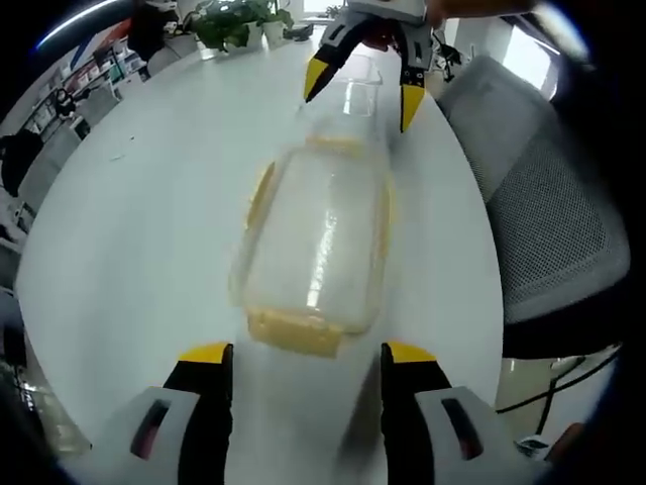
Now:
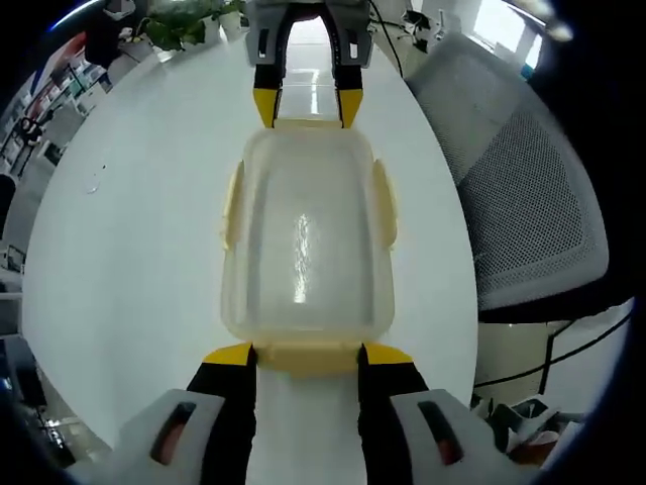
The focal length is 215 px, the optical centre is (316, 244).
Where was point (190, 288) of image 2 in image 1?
[189, 262]
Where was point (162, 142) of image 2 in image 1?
[192, 128]
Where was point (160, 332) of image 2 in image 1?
[147, 305]
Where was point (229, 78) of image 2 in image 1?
[266, 82]
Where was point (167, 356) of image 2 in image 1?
[147, 331]
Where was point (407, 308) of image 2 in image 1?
[428, 316]
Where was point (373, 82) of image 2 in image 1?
hidden
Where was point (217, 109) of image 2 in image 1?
[251, 106]
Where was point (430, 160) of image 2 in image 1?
[456, 172]
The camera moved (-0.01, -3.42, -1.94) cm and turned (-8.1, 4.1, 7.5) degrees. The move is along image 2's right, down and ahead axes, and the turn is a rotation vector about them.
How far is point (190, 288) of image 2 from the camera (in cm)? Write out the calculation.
Same point in image 1: (189, 262)
Lens distortion: too large to triangulate
Depth ~ 17.9 cm
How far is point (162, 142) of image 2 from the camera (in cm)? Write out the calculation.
Same point in image 1: (192, 128)
Lens distortion: too large to triangulate
Depth ~ 24.9 cm
